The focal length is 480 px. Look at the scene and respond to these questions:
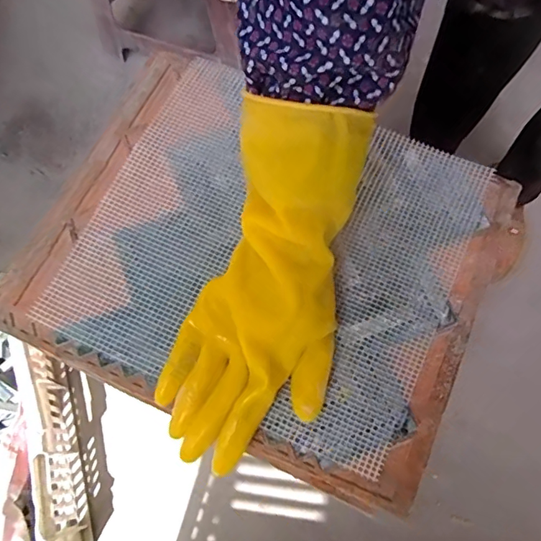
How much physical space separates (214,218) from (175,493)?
453 millimetres

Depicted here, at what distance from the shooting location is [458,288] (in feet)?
1.29

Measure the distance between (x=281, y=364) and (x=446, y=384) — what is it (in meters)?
0.14

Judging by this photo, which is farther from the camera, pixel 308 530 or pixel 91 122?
pixel 91 122

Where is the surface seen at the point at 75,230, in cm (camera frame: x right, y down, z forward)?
(-16.0, -3.2, 41.3)

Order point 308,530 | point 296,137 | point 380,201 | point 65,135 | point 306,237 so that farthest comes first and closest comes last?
point 65,135
point 308,530
point 380,201
point 306,237
point 296,137

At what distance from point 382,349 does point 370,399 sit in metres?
0.04

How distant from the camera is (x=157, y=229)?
41.1 centimetres

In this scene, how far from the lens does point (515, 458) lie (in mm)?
693

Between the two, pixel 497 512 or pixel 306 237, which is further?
pixel 497 512

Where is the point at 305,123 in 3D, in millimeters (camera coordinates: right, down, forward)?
(22, -88, 295)

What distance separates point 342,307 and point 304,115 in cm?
15.7

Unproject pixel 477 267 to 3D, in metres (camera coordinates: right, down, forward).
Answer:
(0.174, -0.002, 0.396)

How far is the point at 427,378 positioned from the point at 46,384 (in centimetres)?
52.7

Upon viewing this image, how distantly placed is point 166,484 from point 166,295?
1.344 feet

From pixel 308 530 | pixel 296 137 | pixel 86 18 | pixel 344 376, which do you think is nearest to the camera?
pixel 296 137

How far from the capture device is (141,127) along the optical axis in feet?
1.48

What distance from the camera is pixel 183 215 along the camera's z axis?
41.6 cm

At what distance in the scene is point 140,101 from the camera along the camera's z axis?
45.8 cm

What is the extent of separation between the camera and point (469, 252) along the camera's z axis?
399mm

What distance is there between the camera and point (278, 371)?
0.34 m

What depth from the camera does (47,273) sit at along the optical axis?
40.0cm

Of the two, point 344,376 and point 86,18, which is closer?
point 344,376
